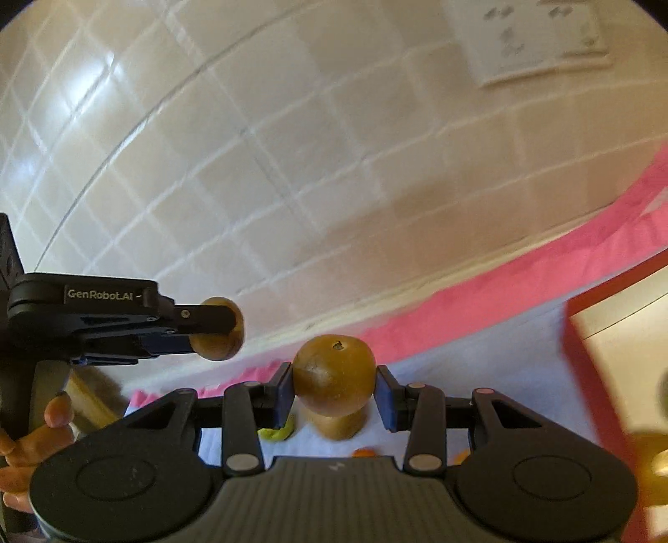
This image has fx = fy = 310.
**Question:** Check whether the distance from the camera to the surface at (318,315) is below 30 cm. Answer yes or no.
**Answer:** no

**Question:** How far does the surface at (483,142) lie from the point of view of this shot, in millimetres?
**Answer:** 251 mm or so.

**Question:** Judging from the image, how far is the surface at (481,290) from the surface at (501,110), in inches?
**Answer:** 7.5 in or so.

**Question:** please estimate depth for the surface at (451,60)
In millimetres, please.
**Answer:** I'd estimate 201 mm.

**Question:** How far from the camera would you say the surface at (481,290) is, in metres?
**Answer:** Close to 0.319 m.

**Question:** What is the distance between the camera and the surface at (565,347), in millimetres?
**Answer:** Close to 232 mm.

